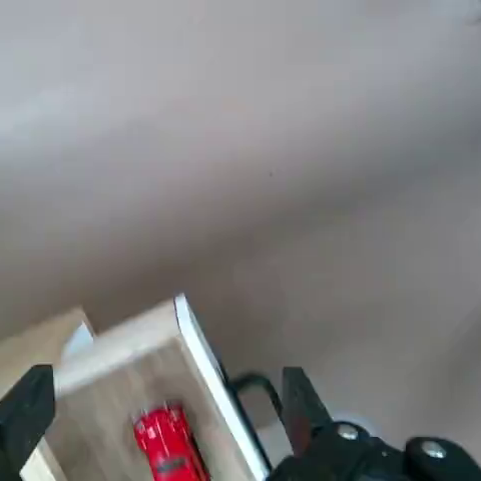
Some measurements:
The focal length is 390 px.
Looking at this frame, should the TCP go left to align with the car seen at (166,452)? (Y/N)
Y.
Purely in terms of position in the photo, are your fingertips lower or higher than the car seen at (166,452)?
Higher.
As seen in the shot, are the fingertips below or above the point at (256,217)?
Below.
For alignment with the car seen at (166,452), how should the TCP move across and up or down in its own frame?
Left 1.4 cm, down 13.7 cm.
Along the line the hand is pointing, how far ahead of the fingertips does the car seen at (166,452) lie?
Approximately 14.4 cm.
